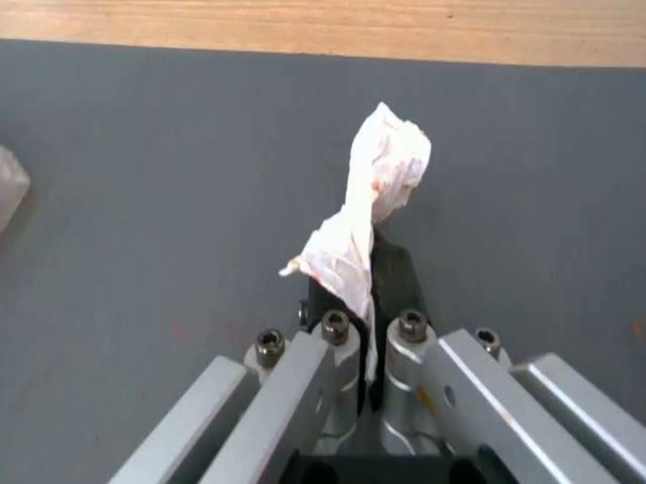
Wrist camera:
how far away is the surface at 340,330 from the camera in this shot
Its depth is about 9.2 centimetres.
